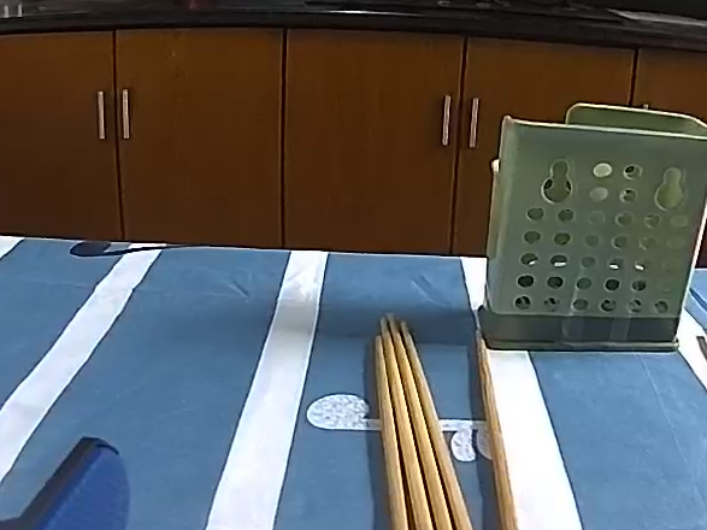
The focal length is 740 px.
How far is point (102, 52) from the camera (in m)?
1.44
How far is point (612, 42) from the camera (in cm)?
152.1
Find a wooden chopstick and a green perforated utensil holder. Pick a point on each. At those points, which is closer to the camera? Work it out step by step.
Wooden chopstick: pixel (498, 452), depth ≈ 34.2 cm
Green perforated utensil holder: pixel (597, 212), depth ≈ 42.3 cm
Compare the depths: 34.2 < 42.3
Closer to the camera: wooden chopstick
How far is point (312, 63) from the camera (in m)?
1.49
